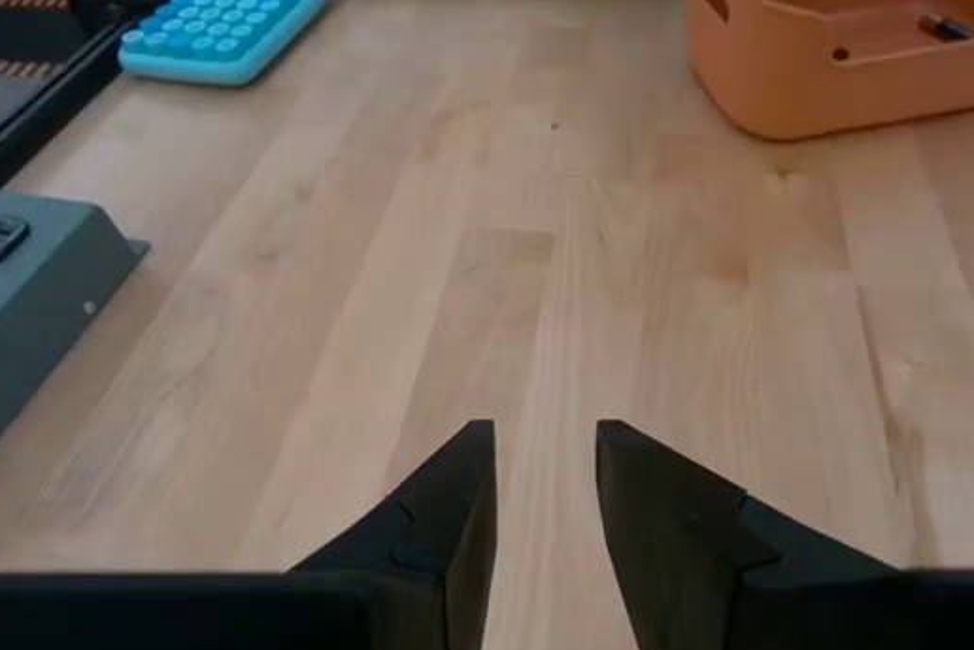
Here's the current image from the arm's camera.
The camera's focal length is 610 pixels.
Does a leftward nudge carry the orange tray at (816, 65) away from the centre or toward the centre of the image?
toward the centre
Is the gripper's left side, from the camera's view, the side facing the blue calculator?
yes
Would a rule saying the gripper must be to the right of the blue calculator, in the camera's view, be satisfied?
yes
